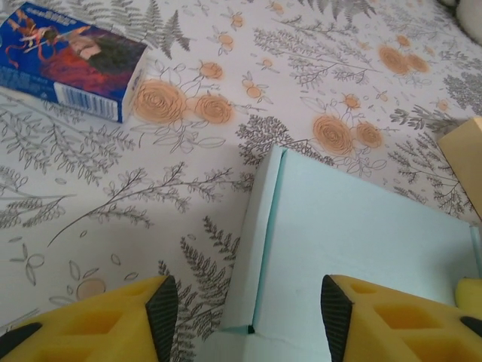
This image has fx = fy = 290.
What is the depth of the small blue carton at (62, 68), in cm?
18.1
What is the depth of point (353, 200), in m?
0.17
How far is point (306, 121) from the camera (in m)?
0.25
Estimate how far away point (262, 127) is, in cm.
23.2
